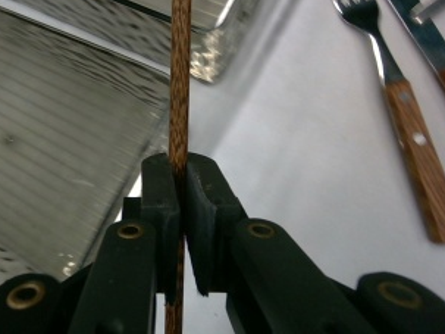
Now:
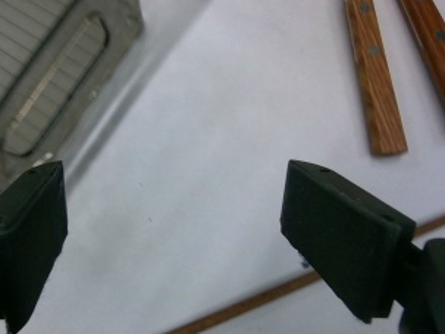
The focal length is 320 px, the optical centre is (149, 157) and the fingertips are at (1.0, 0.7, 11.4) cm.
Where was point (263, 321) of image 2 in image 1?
out of view
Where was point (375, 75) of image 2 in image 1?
[424, 164]
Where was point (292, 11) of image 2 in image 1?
[330, 99]
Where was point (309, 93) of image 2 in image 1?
[356, 181]
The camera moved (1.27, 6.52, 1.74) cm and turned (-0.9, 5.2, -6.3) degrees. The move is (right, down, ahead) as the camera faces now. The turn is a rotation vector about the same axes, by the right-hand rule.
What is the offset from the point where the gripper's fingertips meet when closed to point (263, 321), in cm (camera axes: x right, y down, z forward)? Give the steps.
Match in image 1: out of view, so can't triangulate
Depth ~ 17.9 cm
Right of the camera = (x - centre x) * depth / focal length = (263 - 149) * 17.9 / 320 = 6.4 cm
Down from the camera = (y - centre y) * depth / focal length = (321 - 157) * 17.9 / 320 = 9.2 cm
Offset = (right, down, depth) - fingertips = (6.4, 9.2, 17.9) - (1.0, 0.7, 11.4) = (5.4, 8.5, 6.5) cm
Between the fingers? no
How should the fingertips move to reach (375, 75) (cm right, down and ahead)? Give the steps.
Match in image 1: (424, 164)
Lens distortion: small
Corrected for the turn = (424, 164) rotated by (0.9, -5.2, 6.3) degrees = (375, 185)
Parallax in y = 185 - 75 = 110 px
Pixels from centre = 185 - 157 = 28 px
Depth = (focal length * move down - pixels from centre * move ahead) / parallax = (320 * 6.52 - 28 * 1.74) / 110 = (2086.4 - 48.72) / 110 = 2037.68 / 110 = 18.5 cm
Right of the camera = (x - centre x) * depth / focal length = (375 - 149) * 18.5 / 320 = 13.1 cm
Down from the camera = (y - centre y) * depth / focal length = (75 - 157) * 18.5 / 320 = -4.7 cm
Offset = (right, down, depth) - fingertips = (13.1, -4.7, 18.5) - (1.0, 0.7, 11.4) = (12.1, -5.4, 7.1) cm
Between the fingers? no
